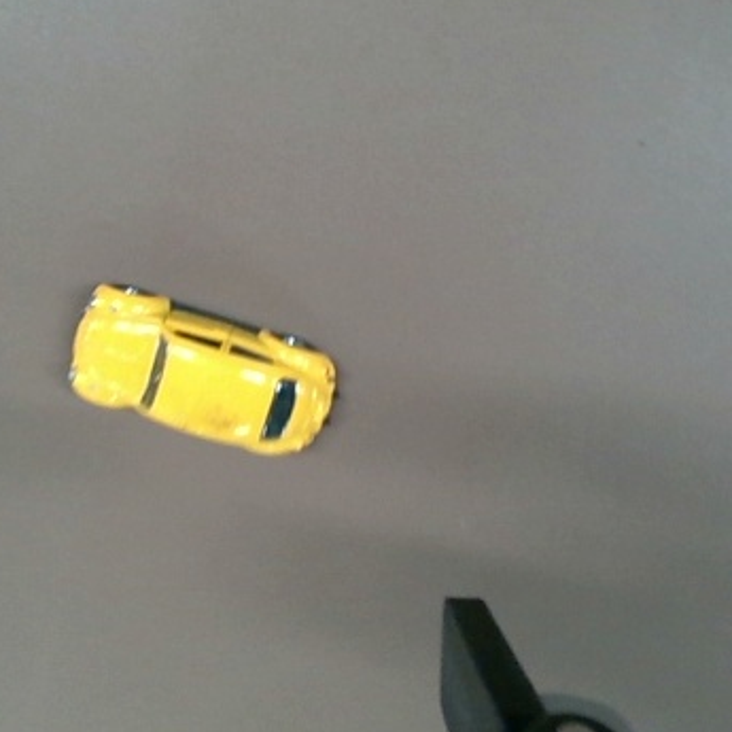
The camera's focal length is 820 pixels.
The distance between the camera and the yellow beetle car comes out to 0.318 m.
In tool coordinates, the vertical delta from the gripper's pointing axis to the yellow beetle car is 0.018 m up.
